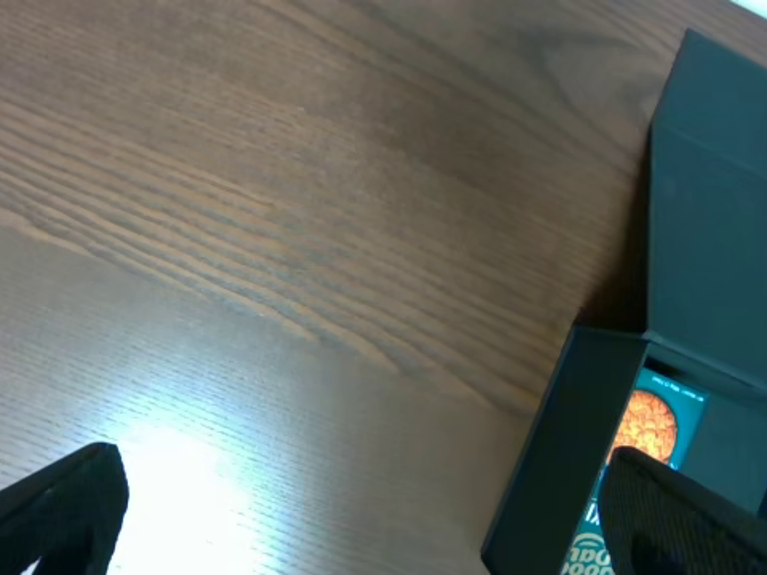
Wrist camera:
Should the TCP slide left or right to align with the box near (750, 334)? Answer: My answer: right.
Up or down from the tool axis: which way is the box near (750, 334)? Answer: Move the gripper down.
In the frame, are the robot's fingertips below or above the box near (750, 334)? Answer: In the frame, the robot's fingertips are below the box near (750, 334).
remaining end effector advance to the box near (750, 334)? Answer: 0.207 metres more.
